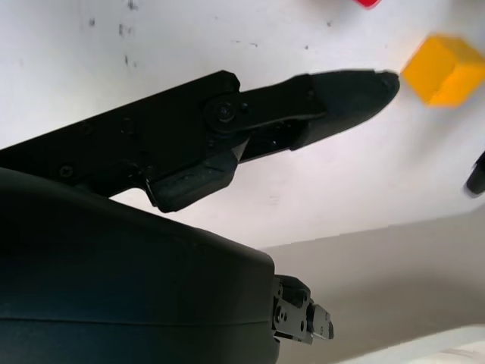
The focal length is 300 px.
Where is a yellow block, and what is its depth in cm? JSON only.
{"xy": [443, 67], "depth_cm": 26.6}
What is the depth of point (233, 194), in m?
0.438
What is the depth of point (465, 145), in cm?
49.9
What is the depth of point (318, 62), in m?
0.280
